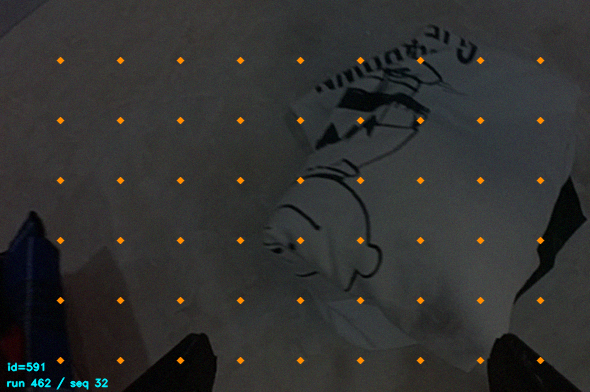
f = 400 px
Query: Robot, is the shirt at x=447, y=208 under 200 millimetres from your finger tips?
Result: yep
